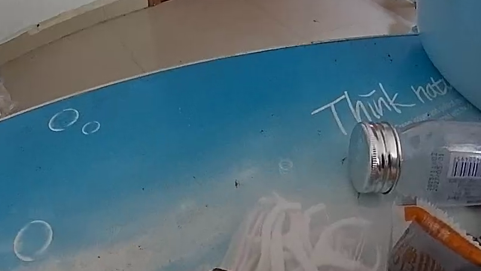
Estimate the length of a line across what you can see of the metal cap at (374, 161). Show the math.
Real size ≈ 2.9 cm
Endpoints: (374, 123), (374, 192)
Apparent size = 192 - 123 = 69 px
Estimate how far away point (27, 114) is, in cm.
19.5
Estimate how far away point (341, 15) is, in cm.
142.6
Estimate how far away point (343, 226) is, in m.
0.12
